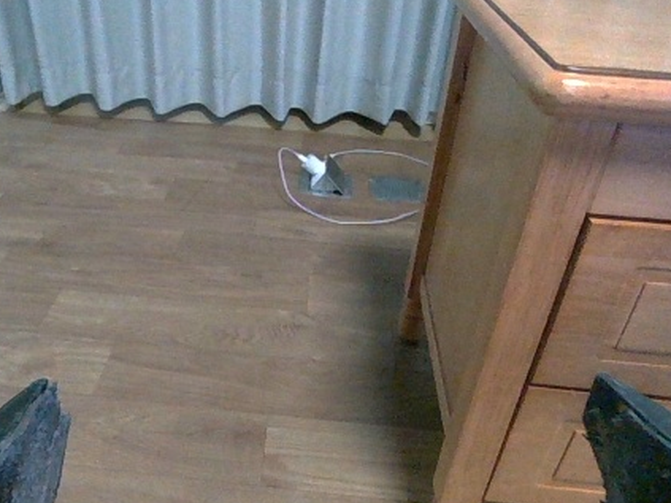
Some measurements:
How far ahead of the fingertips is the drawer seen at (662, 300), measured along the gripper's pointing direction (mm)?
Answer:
304 millimetres or so.
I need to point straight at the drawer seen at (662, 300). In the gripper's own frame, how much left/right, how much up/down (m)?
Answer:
Go 0.285 metres right and 0.170 metres down.
